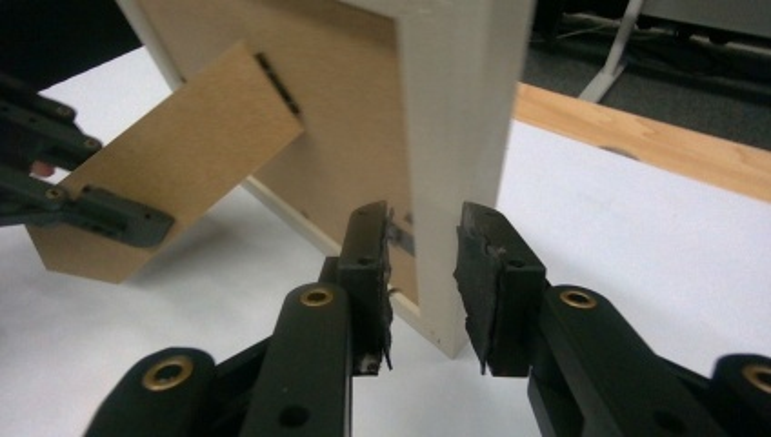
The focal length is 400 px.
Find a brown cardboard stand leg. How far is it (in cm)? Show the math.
Position in the image: (222, 124)
Edges: (127, 132), (195, 219)
Apparent size = √((195 − 127)² + (219 − 132)²) = 110 px
True size ≈ 5.0 cm
Depth = focal length × true size / apparent size = 400 × 5.0 / 110 = 18.2 cm
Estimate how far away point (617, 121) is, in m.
0.378
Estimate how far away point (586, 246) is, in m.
0.260
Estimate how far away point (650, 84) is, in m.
1.471
